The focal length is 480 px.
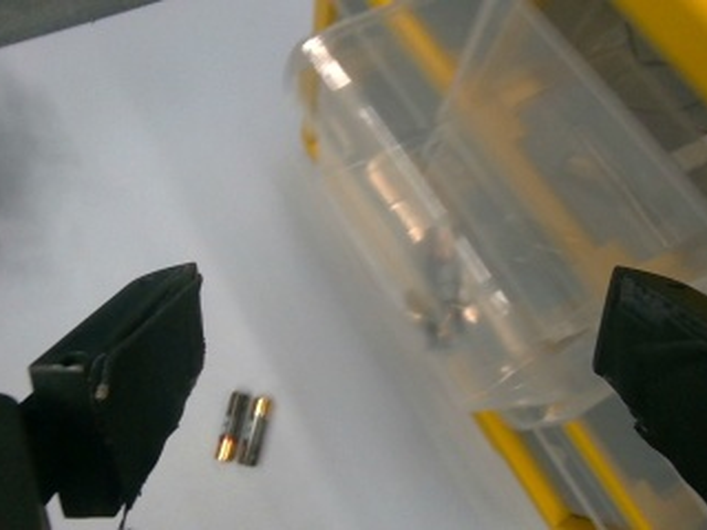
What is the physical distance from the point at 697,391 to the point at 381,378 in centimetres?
33.3

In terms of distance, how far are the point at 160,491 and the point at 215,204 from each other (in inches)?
9.28

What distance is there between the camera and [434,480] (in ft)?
1.22

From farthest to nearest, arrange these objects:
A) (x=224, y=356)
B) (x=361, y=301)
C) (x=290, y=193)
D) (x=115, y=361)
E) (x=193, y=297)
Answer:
(x=290, y=193), (x=361, y=301), (x=224, y=356), (x=193, y=297), (x=115, y=361)

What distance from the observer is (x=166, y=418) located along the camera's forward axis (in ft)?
0.27

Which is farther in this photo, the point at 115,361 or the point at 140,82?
the point at 140,82

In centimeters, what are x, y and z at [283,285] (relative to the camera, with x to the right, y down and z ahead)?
(-6.0, 1.8, 41.2)

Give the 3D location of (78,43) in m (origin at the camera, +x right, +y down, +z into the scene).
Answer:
(-0.275, -0.222, 0.474)

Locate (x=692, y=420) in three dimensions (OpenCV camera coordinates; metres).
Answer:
(0.051, 0.023, 0.072)

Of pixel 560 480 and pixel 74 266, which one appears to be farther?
pixel 74 266

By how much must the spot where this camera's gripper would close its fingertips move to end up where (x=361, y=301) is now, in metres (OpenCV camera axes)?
(-0.002, 0.025, 0.303)

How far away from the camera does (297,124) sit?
1.546 feet

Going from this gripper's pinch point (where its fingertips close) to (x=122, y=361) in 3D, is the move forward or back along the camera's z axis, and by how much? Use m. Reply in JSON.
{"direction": "back", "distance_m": 0.046}

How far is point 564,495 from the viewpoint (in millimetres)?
340

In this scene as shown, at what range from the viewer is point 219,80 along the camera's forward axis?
0.48 metres

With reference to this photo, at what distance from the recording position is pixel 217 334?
392mm

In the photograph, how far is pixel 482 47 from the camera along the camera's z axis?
178 millimetres

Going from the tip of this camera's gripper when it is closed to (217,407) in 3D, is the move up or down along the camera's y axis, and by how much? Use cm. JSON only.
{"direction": "down", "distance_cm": 10.4}

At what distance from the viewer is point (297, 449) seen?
1.209 feet

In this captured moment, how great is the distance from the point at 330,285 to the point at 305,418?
11.1cm

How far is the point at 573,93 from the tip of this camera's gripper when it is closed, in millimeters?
94

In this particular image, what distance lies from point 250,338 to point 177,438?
0.300ft

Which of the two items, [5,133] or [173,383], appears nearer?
[173,383]

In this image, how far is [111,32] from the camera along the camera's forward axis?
484 mm

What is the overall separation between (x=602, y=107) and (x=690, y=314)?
0.09 m

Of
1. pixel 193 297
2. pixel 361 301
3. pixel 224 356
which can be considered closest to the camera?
pixel 193 297
